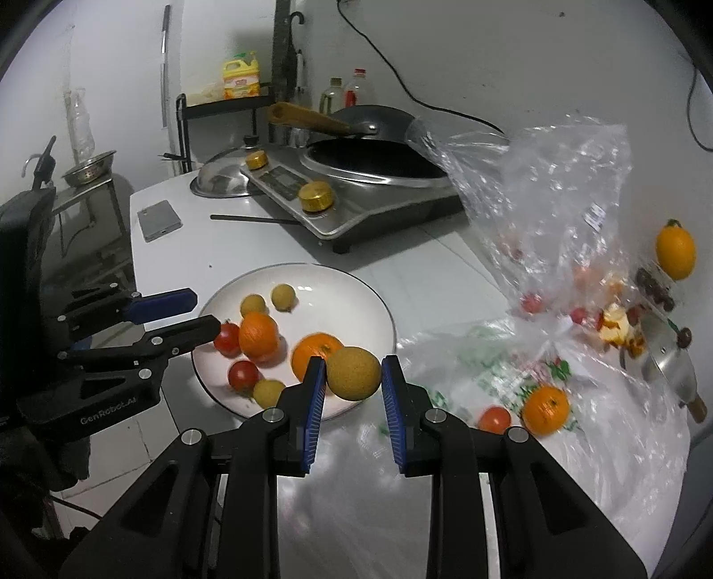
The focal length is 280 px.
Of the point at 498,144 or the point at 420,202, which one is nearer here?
the point at 420,202

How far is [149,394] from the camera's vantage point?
9.3cm

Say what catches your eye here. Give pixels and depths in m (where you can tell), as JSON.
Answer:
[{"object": "printed plastic bag", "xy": [512, 369], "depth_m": 0.220}, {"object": "brown-yellow round fruit", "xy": [354, 373], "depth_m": 0.111}, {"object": "white plate", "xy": [356, 285], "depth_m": 0.272}, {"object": "tomato", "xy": [495, 420], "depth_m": 0.177}, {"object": "crumpled clear bag", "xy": [556, 200]}]

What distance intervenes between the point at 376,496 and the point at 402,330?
16.3 centimetres

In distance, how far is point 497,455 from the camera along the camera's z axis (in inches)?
2.37

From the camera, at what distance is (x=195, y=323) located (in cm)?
14.9

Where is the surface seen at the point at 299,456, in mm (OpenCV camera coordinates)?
(-14, 45, 64)

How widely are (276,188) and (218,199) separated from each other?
21.2 centimetres

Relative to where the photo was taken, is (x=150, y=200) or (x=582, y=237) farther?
(x=150, y=200)

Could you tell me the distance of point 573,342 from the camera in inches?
7.81

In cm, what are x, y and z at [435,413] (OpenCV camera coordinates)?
(2.6, 3.8, 7.6)

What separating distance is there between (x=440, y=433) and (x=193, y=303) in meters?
0.187

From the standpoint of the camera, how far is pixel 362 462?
0.170m

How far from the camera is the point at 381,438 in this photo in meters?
0.184

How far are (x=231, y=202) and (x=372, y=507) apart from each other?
52.7 centimetres

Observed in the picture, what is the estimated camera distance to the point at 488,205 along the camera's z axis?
349 millimetres

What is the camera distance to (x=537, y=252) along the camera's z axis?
27.5cm

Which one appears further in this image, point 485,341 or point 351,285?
point 351,285
